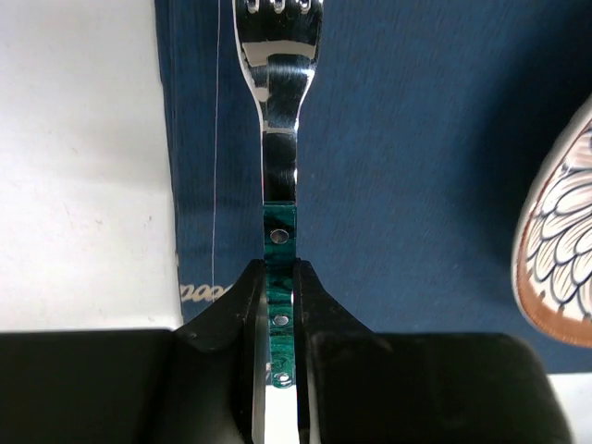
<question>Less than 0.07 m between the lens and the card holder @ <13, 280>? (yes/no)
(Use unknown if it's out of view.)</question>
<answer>unknown</answer>
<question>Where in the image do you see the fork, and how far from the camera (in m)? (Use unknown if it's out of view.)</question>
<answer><277, 119>, 0.108 m</answer>
